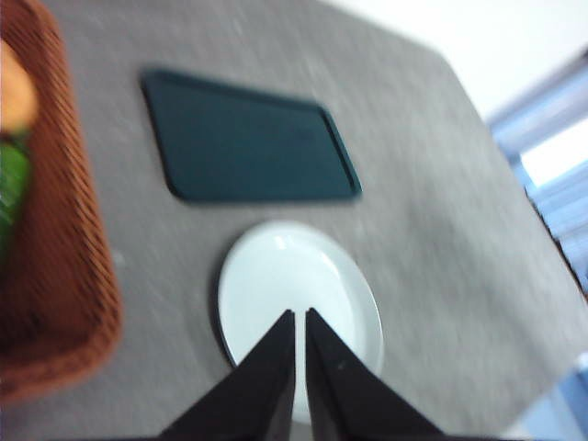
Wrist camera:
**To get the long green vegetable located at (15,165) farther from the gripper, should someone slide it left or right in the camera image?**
Left.

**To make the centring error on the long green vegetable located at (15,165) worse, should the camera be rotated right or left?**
Right.

